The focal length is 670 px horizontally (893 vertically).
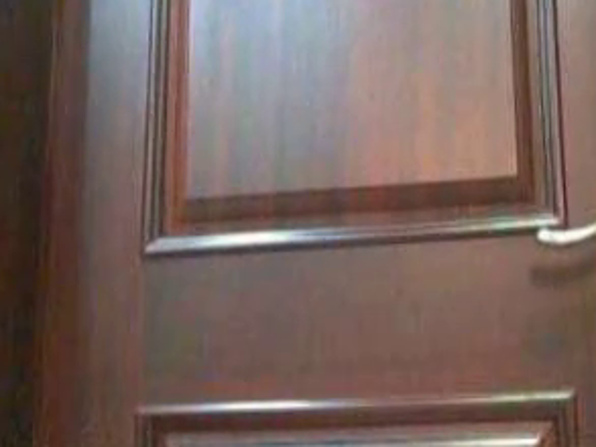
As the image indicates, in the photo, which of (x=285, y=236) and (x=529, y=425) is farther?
(x=285, y=236)

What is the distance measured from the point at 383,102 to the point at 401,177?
0.067 metres

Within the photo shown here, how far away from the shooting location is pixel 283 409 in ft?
2.201

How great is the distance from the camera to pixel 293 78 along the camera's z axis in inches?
29.27

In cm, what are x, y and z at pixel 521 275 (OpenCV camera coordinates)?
(22.5, 3.9, 64.5)

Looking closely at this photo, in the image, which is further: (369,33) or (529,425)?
(369,33)

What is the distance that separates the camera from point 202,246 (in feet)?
2.380

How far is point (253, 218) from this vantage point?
2.362 ft

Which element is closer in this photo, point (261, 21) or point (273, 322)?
point (273, 322)

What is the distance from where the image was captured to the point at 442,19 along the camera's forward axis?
0.720 m

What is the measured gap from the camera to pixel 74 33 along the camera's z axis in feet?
2.661

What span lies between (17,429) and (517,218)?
1.760 ft

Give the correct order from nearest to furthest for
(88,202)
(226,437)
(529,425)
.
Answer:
1. (529,425)
2. (226,437)
3. (88,202)

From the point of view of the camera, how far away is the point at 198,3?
787mm

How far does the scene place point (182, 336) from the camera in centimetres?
71.0

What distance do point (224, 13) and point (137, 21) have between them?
0.338ft

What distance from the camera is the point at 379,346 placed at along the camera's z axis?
0.662m

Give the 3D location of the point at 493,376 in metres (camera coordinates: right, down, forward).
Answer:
(0.193, 0.114, 0.631)

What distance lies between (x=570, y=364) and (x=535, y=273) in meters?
0.076

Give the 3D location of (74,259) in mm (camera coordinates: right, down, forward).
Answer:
(-243, 31, 753)

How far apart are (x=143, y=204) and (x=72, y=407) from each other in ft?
0.590

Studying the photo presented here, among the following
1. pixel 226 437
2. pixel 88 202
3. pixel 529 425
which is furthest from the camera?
pixel 88 202

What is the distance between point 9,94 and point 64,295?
0.542 ft
